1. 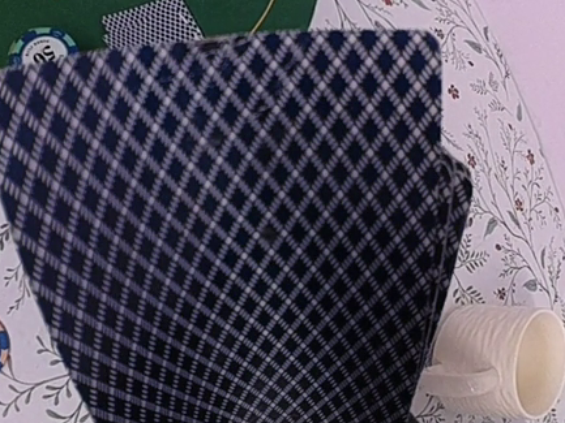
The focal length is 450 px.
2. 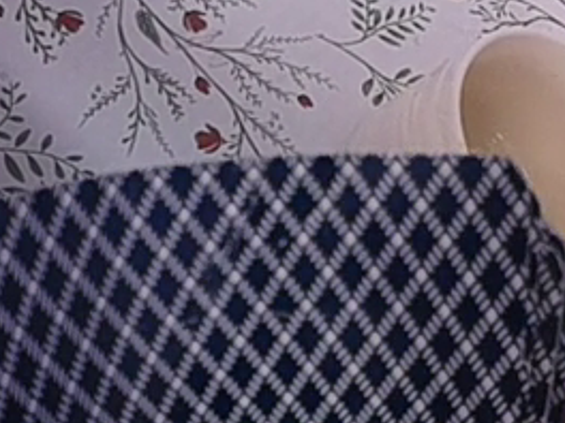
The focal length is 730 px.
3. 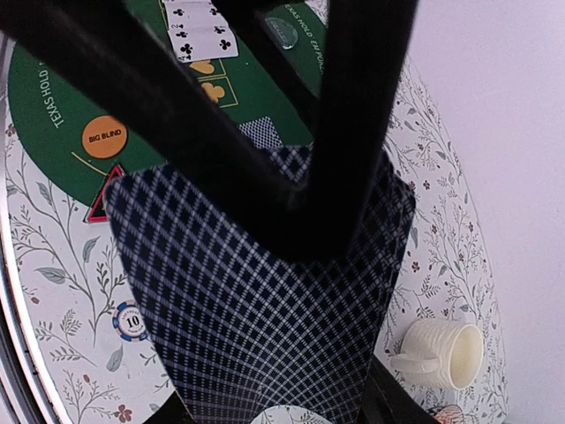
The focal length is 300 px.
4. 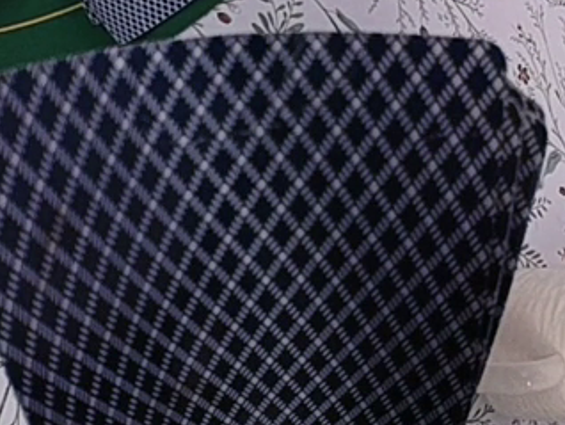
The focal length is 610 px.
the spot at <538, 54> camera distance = 43 centimetres
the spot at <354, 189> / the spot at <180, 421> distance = 3 centimetres
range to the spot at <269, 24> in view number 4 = 32 centimetres
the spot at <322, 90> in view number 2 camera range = 31 centimetres
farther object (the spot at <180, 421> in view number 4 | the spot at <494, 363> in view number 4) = The spot at <494, 363> in view number 4
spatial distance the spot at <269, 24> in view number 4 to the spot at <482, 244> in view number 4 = 28 centimetres
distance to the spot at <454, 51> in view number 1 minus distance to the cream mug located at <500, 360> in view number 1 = 15 centimetres
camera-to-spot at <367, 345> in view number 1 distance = 7 centimetres
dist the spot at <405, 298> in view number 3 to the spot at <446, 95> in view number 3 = 41 centimetres
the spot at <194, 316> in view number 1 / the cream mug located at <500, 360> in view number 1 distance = 30 centimetres
